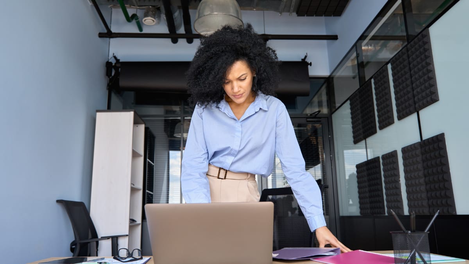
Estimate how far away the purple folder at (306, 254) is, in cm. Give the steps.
Opposite edges: (272, 253), (339, 253)
True size across the view ≈ 21.6 cm
Apparent size = 339 − 272 = 67 px
Focal length ≈ 370 px
Distance = focal length × true size / apparent size = 370 × 21.6 / 67 = 119.3 cm
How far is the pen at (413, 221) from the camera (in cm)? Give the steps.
Opposite edges: (412, 211), (413, 231)
True size across the view ≈ 4.5 cm
Apparent size = √((413 − 412)² + (231 − 211)²) = 20 px
Distance = focal length × true size / apparent size = 370 × 4.5 / 20 = 83.2 cm
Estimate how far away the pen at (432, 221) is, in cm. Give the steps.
Opposite edges: (439, 210), (425, 232)
True size across the view ≈ 6.0 cm
Apparent size = √((439 − 425)² + (232 − 210)²) = 26 px
Distance = focal length × true size / apparent size = 370 × 6.0 / 26 = 85.4 cm
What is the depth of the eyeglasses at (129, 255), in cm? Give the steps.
Opposite edges: (112, 256), (142, 256)
True size across the view ≈ 10.5 cm
Apparent size = 142 − 112 = 30 px
Distance = focal length × true size / apparent size = 370 × 10.5 / 30 = 129.5 cm
